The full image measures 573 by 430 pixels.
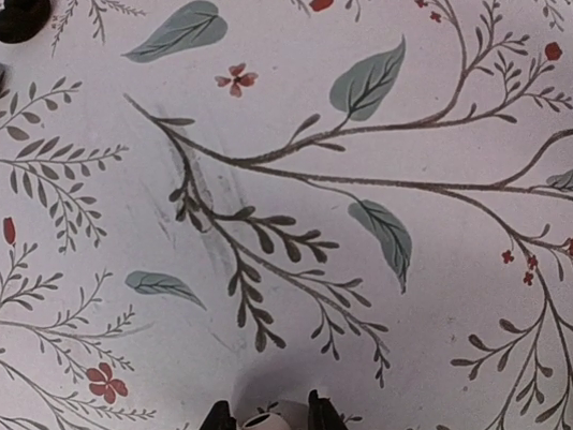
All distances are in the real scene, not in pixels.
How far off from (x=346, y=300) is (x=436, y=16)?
0.094 meters

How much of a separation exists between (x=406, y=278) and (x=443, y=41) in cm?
7.4

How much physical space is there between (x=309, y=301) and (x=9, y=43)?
0.477 feet

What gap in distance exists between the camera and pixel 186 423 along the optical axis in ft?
0.313

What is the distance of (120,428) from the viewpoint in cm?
9.6

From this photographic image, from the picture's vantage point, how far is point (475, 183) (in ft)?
0.319

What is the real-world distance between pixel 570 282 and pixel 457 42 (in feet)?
0.280

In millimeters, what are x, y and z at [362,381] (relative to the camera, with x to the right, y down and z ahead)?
(22, 47, 95)

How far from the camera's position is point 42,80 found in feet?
0.344

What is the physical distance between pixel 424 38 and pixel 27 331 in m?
0.163

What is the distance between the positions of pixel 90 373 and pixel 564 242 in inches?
6.22

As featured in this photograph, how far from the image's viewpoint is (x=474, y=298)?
0.095 meters

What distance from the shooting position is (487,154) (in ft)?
0.320

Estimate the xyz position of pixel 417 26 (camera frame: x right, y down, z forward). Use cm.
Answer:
(4.2, -6.0, 10.1)

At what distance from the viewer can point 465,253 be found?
0.315ft

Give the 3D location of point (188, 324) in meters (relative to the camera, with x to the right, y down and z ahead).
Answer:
(-0.028, 0.031, 0.097)

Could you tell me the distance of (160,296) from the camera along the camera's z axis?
0.322 ft

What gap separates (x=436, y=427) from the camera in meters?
0.093
